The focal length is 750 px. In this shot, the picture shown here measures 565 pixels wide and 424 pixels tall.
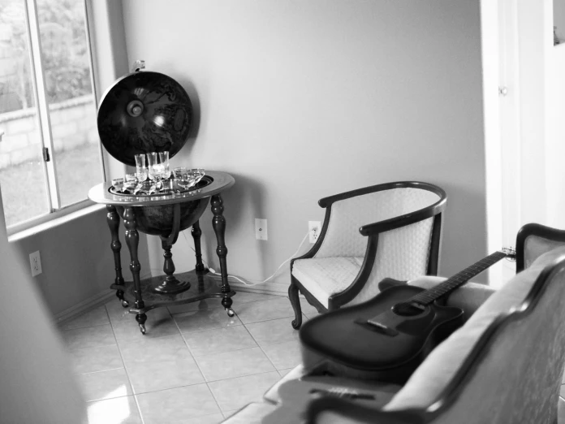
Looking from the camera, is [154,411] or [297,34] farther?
[297,34]

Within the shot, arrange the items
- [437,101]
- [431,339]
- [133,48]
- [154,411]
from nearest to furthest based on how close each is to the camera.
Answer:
[431,339] → [154,411] → [437,101] → [133,48]

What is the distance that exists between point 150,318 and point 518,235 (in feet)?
7.38

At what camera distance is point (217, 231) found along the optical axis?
154 inches

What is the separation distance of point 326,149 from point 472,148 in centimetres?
77

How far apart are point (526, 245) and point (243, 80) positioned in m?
2.12

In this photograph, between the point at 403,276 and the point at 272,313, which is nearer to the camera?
the point at 403,276

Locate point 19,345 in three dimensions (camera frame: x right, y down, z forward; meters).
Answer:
(-1.15, 0.58, 3.23)

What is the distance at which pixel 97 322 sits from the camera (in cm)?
402

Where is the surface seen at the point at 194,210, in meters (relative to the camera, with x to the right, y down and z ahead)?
(-0.45, -0.01, 3.81)

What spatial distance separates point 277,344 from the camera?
3.61 m

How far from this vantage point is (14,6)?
3759mm

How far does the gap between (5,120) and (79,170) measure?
59cm

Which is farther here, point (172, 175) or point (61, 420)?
point (172, 175)

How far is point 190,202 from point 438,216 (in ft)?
4.06

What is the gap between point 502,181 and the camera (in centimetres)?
442

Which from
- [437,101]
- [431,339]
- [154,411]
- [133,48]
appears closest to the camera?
[431,339]

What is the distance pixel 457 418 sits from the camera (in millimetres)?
1529

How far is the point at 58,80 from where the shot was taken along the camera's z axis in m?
4.04

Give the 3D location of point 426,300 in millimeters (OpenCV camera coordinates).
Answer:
(428, 264, 2223)

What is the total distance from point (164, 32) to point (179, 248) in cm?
128

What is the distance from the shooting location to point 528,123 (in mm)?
4343

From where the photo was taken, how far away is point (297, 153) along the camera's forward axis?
403 cm
